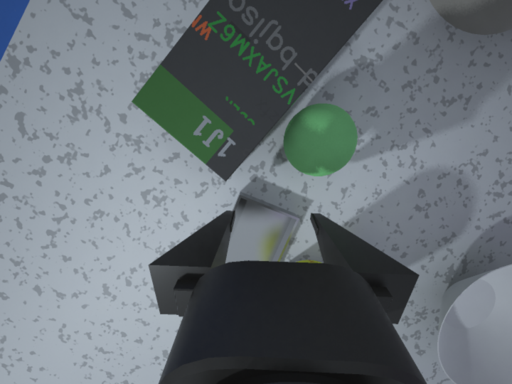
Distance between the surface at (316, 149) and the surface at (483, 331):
0.298 metres
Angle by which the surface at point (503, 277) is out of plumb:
47 degrees
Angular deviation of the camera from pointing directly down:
11 degrees
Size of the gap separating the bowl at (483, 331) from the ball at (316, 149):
0.158 metres
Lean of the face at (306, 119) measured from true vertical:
40 degrees
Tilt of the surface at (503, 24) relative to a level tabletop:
89 degrees
